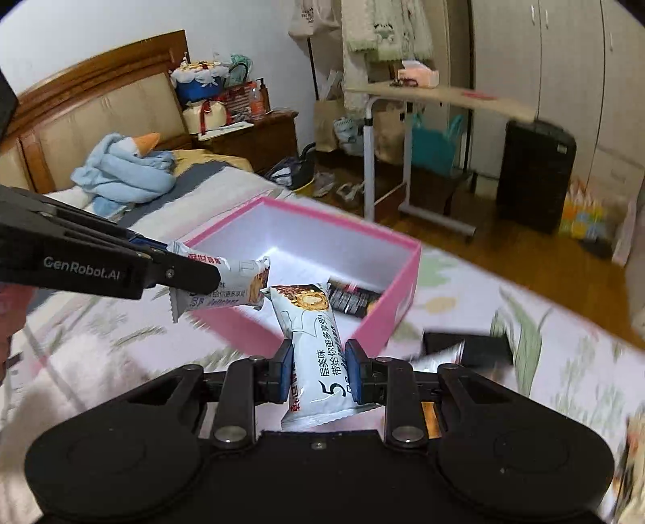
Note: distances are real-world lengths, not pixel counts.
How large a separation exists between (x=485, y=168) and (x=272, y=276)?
4.827ft

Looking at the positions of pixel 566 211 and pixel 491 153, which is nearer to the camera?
pixel 566 211

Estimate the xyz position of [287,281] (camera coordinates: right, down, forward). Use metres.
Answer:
(-0.050, 0.003, 0.498)

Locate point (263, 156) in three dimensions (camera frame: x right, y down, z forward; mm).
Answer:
(-243, -548, 1249)

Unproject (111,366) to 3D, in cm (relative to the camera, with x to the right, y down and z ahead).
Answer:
(-25.1, 10.5, 29.2)

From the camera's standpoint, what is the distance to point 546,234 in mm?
1216

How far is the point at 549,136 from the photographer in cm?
91.1

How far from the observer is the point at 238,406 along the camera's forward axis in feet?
0.224

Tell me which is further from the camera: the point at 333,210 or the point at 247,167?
the point at 247,167

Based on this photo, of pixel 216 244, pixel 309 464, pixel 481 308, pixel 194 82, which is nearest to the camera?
pixel 309 464

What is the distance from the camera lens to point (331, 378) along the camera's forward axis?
12.6 cm

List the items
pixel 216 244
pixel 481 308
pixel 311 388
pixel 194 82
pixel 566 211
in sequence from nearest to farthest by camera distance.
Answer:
pixel 311 388, pixel 481 308, pixel 216 244, pixel 194 82, pixel 566 211

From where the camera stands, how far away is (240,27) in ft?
3.753

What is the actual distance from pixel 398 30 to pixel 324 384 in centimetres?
158.1

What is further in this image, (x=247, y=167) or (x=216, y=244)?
(x=247, y=167)

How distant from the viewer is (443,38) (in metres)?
1.118

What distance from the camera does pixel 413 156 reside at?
1.340m

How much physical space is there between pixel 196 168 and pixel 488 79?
1.417m

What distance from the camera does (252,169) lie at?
121.4 cm

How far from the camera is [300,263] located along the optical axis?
1.735 feet

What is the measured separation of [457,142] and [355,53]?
0.691 metres

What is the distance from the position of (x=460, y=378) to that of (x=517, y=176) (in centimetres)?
150.1

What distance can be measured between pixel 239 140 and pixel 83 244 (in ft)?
4.003
